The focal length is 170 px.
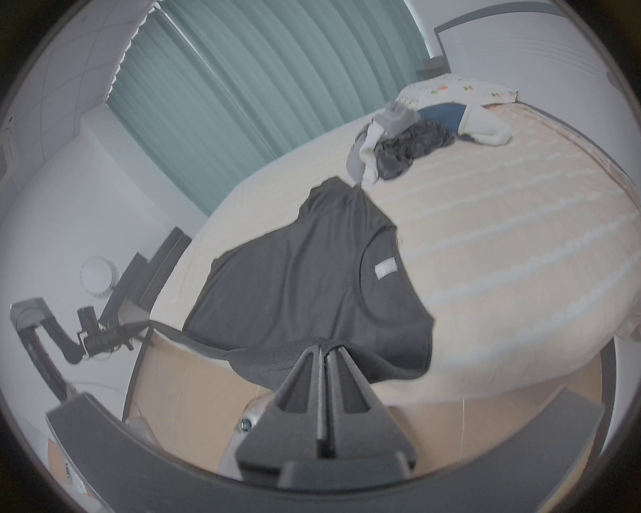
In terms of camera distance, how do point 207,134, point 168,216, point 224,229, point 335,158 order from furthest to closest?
point 168,216
point 207,134
point 224,229
point 335,158

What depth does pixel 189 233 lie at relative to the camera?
2.180 m

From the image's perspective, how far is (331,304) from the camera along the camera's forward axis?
0.843ft

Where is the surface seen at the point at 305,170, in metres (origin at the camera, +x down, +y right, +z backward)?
(-0.397, -0.069, -0.742)

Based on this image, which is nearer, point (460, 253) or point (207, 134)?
point (460, 253)

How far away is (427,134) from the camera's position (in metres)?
0.351

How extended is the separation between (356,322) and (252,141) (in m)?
1.904

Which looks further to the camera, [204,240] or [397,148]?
[204,240]

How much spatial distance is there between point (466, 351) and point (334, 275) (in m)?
0.214

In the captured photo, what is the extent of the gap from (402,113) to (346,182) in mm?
227

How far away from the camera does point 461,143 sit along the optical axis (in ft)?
1.096

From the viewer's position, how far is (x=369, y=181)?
407 millimetres

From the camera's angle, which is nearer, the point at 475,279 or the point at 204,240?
the point at 475,279

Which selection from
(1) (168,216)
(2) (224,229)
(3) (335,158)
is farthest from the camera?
(1) (168,216)

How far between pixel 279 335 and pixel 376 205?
0.313 metres

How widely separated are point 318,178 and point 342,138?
436 millimetres

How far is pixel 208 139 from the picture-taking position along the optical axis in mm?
1439

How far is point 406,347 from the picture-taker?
17.1 cm

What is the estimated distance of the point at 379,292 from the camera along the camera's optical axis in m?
0.229

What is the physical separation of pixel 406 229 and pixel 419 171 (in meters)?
0.195

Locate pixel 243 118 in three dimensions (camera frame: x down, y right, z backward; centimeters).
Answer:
(-130.8, -72.2, -127.8)

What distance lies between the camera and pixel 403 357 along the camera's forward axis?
166mm

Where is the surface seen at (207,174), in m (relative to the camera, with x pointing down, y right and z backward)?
(-1.025, -1.417, -1.804)
